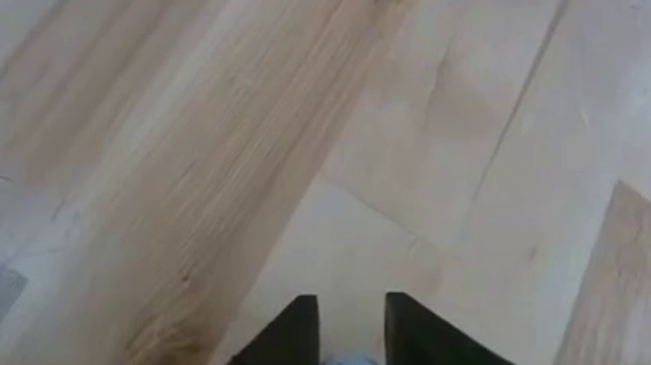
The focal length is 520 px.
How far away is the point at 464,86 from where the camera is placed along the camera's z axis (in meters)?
0.166

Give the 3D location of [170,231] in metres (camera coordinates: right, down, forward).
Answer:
(-0.038, 0.012, 0.127)

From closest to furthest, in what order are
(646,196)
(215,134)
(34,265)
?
(34,265) → (215,134) → (646,196)

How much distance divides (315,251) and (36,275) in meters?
0.067

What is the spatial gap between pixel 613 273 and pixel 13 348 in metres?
0.171

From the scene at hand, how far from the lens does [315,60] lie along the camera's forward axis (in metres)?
0.152

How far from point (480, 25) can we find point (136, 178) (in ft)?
0.387

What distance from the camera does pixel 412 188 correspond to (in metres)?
0.152

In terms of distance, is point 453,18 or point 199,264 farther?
point 453,18

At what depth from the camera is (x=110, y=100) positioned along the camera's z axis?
13.1 cm

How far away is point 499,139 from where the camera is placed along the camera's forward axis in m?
0.166

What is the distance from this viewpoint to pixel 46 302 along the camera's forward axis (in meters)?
0.114

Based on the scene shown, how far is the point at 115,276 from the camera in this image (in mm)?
121

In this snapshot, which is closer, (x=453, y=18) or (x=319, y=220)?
(x=319, y=220)

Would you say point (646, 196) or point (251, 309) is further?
point (646, 196)

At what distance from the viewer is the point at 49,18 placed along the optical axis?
0.131 m

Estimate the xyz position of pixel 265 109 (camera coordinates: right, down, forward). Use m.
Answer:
(-0.016, -0.020, 0.144)

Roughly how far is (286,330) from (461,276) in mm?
80

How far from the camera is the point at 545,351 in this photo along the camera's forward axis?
0.502 ft

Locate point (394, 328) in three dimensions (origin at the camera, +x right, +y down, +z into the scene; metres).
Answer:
(0.012, 0.025, 0.087)

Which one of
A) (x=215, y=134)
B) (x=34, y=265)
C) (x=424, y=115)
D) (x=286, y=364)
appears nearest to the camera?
(x=286, y=364)

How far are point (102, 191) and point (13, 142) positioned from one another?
0.023 m

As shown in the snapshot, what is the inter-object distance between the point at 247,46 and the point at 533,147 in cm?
9.4
